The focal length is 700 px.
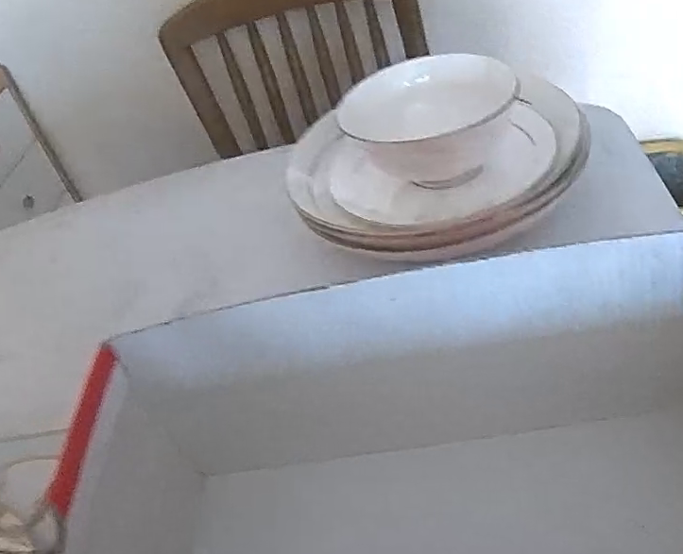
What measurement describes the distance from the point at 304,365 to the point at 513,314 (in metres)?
0.092

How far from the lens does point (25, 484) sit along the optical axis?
41.0 centimetres

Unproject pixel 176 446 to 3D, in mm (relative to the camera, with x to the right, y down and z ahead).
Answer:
(-85, 84, 342)

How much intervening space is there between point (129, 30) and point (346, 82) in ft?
1.350

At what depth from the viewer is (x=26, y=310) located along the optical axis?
57.1 cm

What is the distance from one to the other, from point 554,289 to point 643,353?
55 millimetres

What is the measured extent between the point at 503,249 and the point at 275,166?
24.7 centimetres

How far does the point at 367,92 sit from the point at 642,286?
0.251 meters

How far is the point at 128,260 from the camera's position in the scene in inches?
22.36

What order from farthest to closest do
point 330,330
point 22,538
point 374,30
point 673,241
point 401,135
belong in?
point 374,30 → point 401,135 → point 22,538 → point 330,330 → point 673,241

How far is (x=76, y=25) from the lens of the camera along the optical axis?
3.919 feet

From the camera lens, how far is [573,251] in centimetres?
25.3

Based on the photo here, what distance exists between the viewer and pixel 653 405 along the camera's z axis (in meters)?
0.299

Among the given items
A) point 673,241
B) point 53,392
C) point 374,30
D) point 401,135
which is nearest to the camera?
point 673,241

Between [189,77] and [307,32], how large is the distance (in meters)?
0.218

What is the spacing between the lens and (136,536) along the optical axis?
285 millimetres

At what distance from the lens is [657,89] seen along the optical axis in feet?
3.856

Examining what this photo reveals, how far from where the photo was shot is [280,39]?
117.0 cm

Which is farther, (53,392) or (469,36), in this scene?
(469,36)

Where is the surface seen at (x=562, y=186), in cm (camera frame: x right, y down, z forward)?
(12.6, -5.5, 39.2)

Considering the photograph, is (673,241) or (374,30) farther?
(374,30)

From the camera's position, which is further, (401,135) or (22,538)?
(401,135)

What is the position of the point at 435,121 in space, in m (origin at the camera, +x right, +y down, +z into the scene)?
(0.056, -0.097, 0.424)
